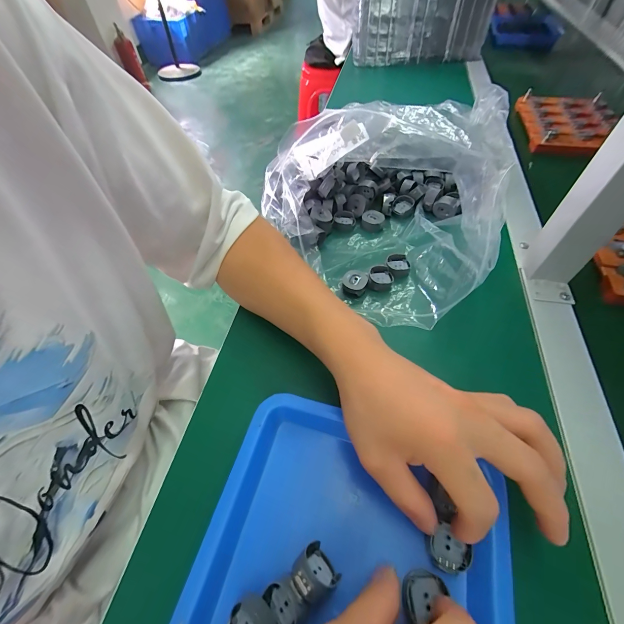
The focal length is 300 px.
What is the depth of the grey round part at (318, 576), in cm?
17.8
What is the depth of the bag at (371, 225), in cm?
33.7
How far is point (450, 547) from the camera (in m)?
0.183
